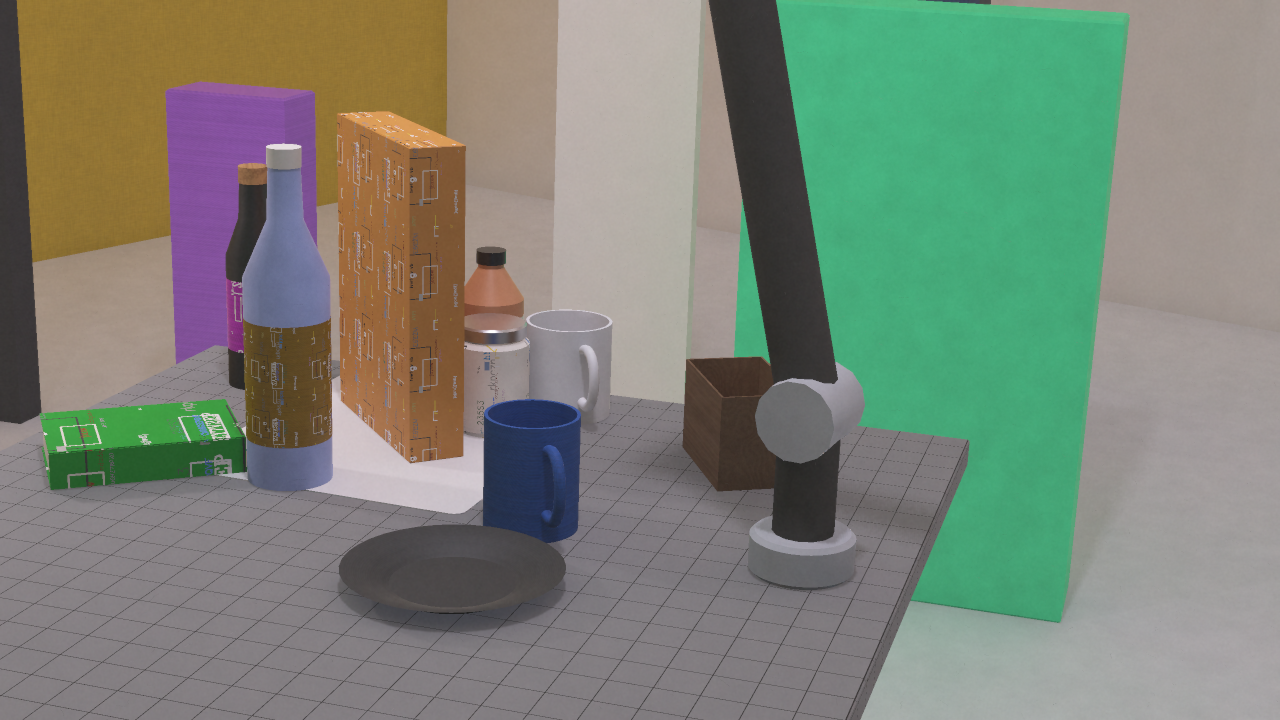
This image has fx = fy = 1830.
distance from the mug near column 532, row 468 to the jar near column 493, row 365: 27cm
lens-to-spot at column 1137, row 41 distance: 471cm
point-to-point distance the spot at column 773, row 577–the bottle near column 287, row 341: 47cm
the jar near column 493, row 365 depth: 175cm
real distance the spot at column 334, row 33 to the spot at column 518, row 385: 409cm
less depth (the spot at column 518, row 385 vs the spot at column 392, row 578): The spot at column 392, row 578
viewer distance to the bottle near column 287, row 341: 158cm
